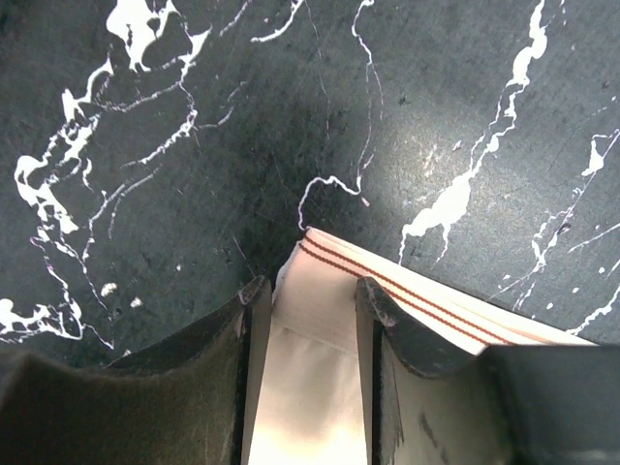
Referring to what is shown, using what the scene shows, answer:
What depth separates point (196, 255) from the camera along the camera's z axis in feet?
0.515

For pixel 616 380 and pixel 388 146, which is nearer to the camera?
pixel 616 380

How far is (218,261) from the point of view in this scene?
0.157 metres

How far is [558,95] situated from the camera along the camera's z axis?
0.442 ft

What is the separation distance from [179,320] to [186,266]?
0.021 meters

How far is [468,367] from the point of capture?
4.0 centimetres

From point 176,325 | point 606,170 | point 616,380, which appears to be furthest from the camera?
point 176,325

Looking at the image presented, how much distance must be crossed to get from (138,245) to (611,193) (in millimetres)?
170

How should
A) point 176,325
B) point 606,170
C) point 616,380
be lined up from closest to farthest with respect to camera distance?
point 616,380 → point 606,170 → point 176,325

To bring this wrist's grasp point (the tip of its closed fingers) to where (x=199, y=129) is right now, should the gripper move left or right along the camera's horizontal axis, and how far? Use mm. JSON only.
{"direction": "left", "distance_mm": 39}

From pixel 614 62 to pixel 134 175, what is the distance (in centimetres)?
16.8

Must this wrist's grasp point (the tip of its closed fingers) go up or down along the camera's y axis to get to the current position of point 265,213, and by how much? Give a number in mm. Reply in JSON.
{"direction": "up", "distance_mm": 26}

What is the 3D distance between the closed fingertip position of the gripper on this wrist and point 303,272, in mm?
6

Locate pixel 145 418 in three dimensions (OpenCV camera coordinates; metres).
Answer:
(-0.020, 0.023, 0.052)

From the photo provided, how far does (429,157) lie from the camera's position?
0.468ft

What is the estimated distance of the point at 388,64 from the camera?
0.139 meters

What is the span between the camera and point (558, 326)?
148mm

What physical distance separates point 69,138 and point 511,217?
6.27 inches

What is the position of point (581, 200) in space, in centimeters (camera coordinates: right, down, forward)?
(9.4, -1.1, 14.0)

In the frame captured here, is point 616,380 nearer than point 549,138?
Yes

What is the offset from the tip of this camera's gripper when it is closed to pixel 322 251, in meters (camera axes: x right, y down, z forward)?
(0.004, -0.012, 0.001)

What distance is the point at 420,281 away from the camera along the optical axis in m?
0.149

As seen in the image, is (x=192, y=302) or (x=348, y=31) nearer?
(x=348, y=31)

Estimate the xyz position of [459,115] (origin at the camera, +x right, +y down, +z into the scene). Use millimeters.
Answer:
(51, -39, 139)

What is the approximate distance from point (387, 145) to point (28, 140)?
0.129 m

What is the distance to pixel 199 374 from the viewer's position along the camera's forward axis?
7.0cm

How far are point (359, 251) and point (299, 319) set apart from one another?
0.034m
